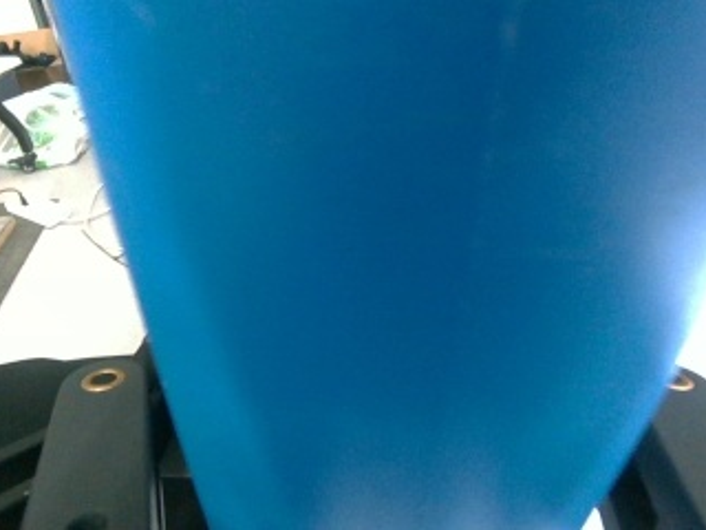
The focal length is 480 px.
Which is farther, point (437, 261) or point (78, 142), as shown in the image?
point (78, 142)

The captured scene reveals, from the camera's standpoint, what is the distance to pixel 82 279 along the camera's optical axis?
4.398 feet

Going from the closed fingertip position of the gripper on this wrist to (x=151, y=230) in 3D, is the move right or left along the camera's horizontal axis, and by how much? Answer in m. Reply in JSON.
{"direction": "left", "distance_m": 0.020}

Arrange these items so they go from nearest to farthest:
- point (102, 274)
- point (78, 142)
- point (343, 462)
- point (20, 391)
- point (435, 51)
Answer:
point (435, 51) → point (343, 462) → point (20, 391) → point (102, 274) → point (78, 142)

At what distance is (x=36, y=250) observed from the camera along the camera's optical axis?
1.45m

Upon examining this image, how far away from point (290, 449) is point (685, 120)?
0.05 metres

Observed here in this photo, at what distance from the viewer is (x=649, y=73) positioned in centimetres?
4.1

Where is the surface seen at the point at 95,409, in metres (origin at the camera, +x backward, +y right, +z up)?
(-0.068, -0.038, -0.021)

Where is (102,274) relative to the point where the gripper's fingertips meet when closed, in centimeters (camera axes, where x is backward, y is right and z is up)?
(-124.2, -73.9, -2.1)

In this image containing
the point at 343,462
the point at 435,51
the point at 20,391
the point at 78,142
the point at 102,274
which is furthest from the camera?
the point at 78,142

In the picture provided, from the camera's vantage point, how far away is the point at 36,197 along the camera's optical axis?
1719mm

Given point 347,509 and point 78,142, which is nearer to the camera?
point 347,509

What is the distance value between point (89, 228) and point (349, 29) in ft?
5.80

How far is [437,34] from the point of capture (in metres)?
0.04

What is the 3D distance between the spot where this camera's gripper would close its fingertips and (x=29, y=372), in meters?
0.31

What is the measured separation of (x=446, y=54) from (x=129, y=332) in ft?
4.19

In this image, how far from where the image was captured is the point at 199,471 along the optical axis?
6.9 centimetres

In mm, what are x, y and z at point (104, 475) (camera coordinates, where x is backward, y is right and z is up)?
(-58, -31, -27)

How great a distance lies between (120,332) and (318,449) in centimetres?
125.8

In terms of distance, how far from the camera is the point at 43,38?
2.52 m

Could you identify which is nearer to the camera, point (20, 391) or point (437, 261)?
point (437, 261)

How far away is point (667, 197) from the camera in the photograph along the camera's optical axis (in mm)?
47

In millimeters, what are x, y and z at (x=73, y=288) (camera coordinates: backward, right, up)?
(-1303, -799, -66)

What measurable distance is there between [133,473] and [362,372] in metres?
0.03

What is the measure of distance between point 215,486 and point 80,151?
2457 millimetres

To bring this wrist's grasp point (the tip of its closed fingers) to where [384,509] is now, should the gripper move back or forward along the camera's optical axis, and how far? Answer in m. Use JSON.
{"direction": "back", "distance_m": 0.046}

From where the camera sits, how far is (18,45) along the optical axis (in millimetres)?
2465
